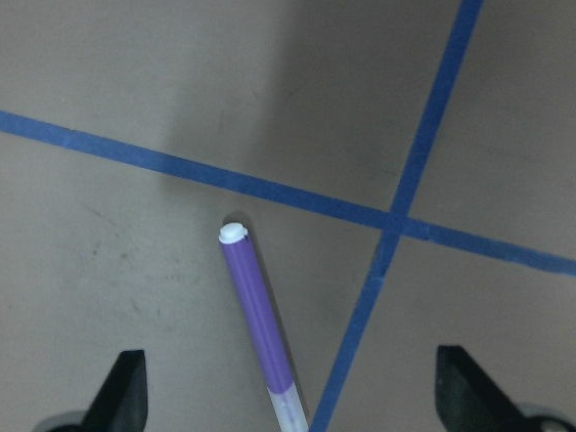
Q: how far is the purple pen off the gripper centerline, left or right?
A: left: 0.8 centimeters
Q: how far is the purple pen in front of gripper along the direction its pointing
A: 9.2 centimeters
